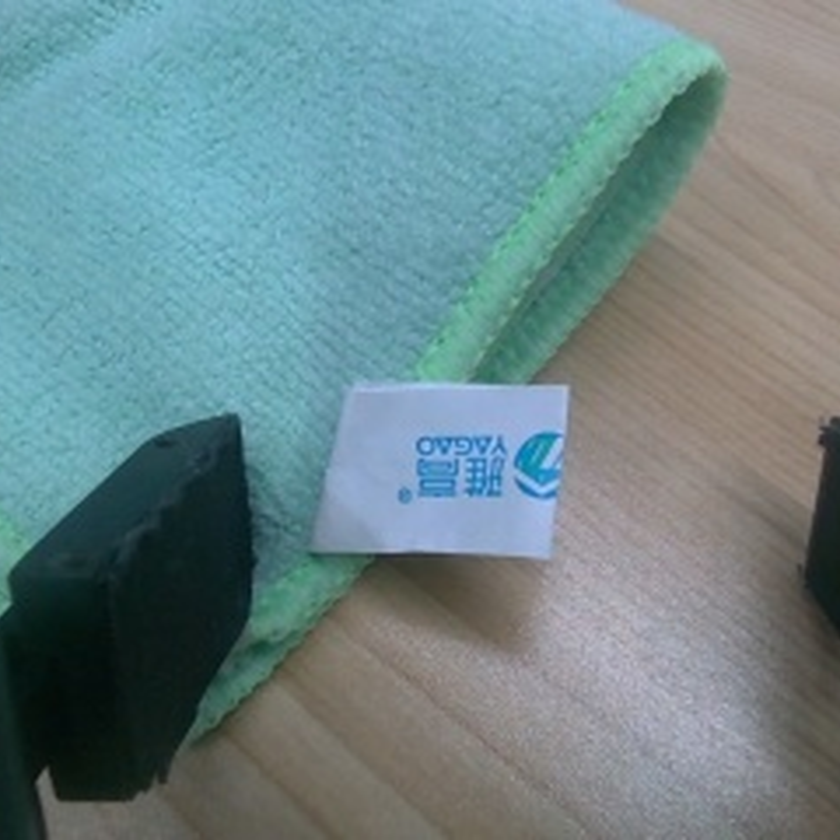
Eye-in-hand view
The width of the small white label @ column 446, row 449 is 18mm.
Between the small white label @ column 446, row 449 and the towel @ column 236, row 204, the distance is 46mm.
